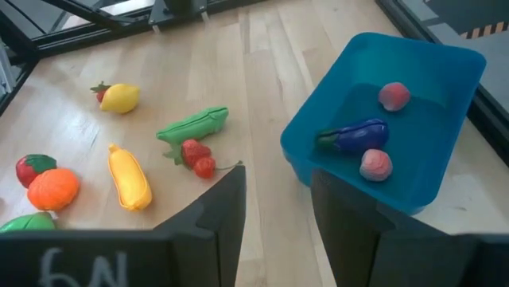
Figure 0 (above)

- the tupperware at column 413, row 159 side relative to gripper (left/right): Right
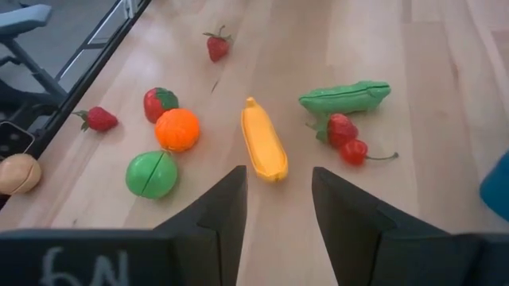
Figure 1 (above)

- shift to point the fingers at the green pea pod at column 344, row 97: Right by 8.4 centimetres; up by 0.5 centimetres
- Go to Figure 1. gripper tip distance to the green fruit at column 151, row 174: 18.2 centimetres
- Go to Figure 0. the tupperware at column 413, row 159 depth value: 26.5 centimetres
